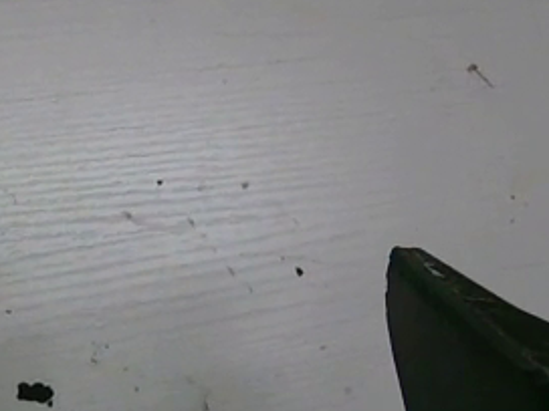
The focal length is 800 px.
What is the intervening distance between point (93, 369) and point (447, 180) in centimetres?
12.7

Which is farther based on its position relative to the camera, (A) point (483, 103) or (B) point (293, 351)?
(A) point (483, 103)

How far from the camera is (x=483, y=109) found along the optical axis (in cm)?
27.1

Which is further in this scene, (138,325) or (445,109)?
(445,109)

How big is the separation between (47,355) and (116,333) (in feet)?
0.068

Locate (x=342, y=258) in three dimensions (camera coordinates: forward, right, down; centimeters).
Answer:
(25.1, 2.0, 1.6)

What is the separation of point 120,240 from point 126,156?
26mm

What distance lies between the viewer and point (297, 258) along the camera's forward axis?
0.248 metres

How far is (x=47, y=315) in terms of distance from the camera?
227mm

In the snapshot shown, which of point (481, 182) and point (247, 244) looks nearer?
point (247, 244)

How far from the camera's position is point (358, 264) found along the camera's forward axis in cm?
25.2

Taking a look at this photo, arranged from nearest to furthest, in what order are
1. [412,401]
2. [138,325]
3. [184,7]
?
[412,401], [138,325], [184,7]

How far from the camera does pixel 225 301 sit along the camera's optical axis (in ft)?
0.788

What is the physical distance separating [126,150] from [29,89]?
0.035m

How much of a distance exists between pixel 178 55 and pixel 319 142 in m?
0.053

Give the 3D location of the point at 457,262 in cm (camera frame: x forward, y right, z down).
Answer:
(26.0, 5.7, 1.8)

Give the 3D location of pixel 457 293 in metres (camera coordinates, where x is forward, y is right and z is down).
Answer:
(0.120, 0.027, 0.013)

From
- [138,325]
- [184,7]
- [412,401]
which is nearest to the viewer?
[412,401]

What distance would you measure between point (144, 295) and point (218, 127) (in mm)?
57

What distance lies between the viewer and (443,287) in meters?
0.123

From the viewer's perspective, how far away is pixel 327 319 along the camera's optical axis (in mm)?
247

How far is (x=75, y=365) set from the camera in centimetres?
22.7

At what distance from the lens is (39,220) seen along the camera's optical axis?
0.758 ft
